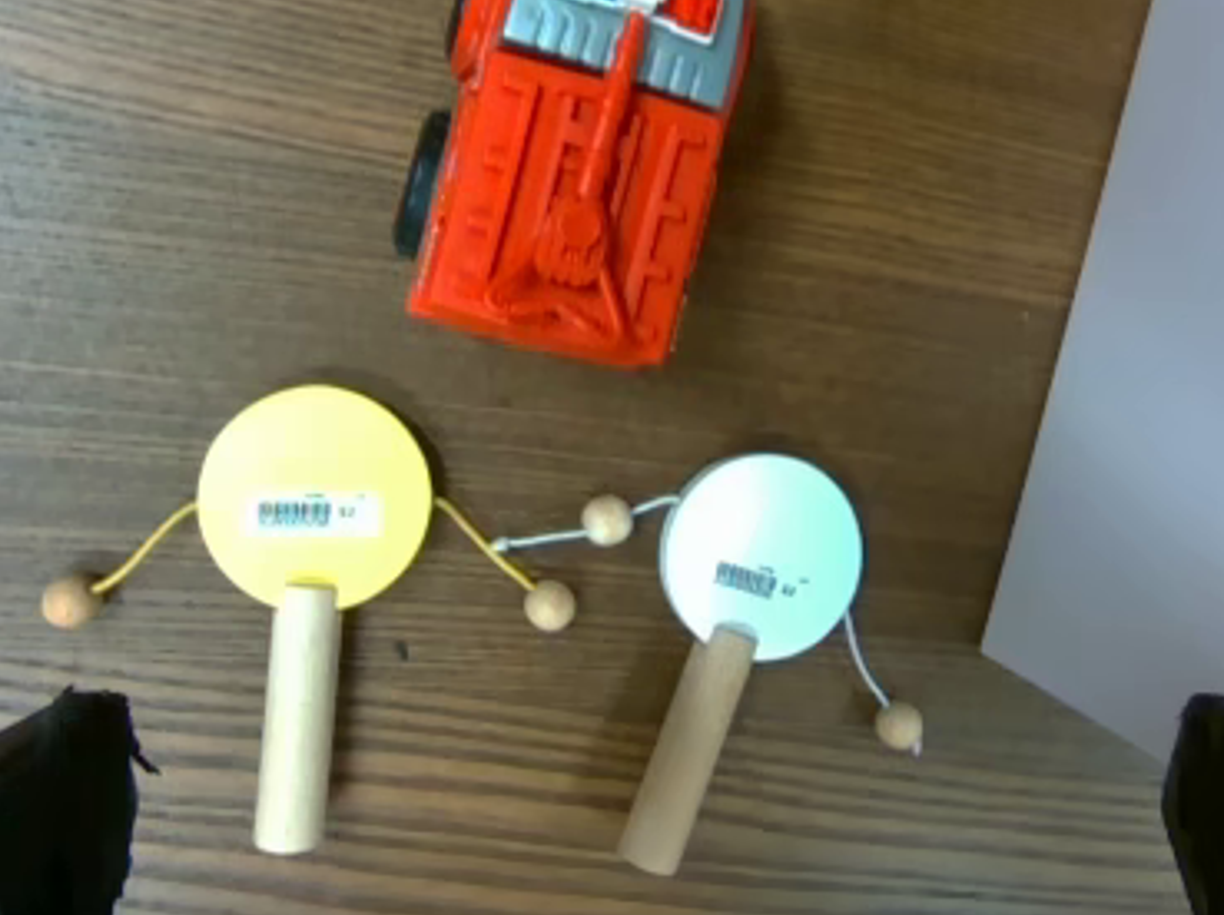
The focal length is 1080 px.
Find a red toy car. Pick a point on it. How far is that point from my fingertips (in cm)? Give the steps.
Where the fingertips would meet: at (647, 747), depth ≈ 9.5 cm
Red toy car: at (548, 227), depth ≈ 18.1 cm
Forward = object depth − fingertip depth = 18.1 − 9.5 = 8.6 cm
Right of the fingertips ≈ -1.7 cm
Down from the fingertips ≈ -5.7 cm
Straight-line distance = √(forward² + right² + down²) = √(8.6² + (-1.7)² + (-5.7)²) = 10.5 cm
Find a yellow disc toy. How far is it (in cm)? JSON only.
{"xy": [313, 502], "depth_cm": 23.7}
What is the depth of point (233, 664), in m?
0.245
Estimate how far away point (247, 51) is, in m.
0.239
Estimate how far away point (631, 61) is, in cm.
18.4
